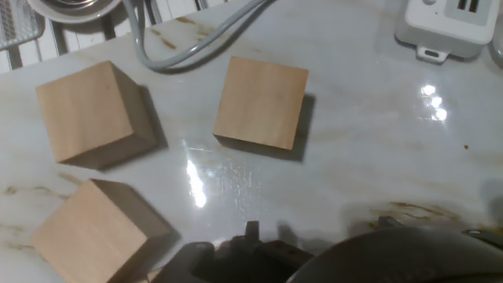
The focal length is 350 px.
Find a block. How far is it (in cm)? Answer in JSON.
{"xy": [264, 89], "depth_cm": 25.5}
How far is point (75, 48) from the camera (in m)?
0.33
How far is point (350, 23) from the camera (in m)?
0.32
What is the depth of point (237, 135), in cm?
25.0
